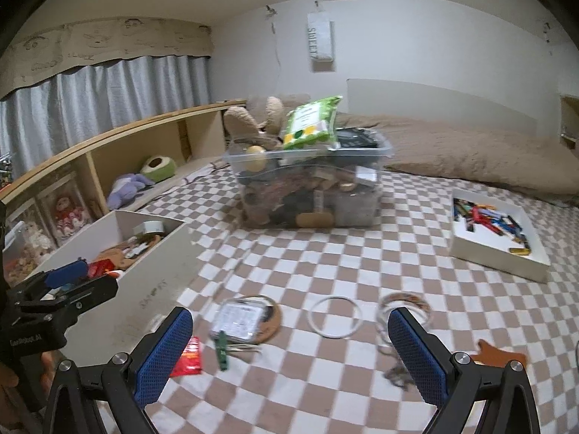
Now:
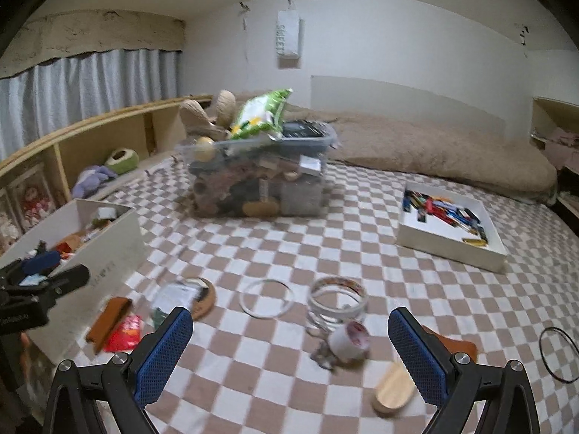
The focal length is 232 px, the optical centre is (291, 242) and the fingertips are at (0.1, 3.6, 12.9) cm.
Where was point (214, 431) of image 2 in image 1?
out of view
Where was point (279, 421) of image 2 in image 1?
out of view
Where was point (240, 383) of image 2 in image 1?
[317, 406]
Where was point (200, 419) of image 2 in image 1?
out of view
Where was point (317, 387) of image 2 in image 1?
[390, 405]
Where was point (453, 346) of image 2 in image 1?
[505, 356]
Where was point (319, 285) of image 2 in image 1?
[385, 302]
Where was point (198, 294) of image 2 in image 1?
[263, 314]
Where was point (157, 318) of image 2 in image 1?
[221, 340]
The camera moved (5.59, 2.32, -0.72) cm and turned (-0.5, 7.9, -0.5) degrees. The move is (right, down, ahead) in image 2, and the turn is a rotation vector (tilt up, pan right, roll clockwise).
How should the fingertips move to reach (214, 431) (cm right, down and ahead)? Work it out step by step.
In image 1: out of view, so can't triangulate
Estimated depth ≈ 17.0 cm
Right of the camera ≈ -8.0 cm
Down from the camera ≈ 19.6 cm
From the fingertips = (right, down, depth) - fingertips = (-8.0, 19.6, 17.0) - (0.1, 3.6, 12.9) = (-8.1, 16.0, 4.1) cm
Would the fingertips close on that exact spot? no
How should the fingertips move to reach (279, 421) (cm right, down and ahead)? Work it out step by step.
In image 1: out of view, so can't triangulate
Estimated depth ≈ 18.7 cm
Right of the camera ≈ -1.3 cm
Down from the camera ≈ 18.6 cm
From the fingertips = (right, down, depth) - fingertips = (-1.3, 18.6, 18.7) - (0.1, 3.6, 12.9) = (-1.4, 15.0, 5.8) cm
Would the fingertips close on that exact spot? no
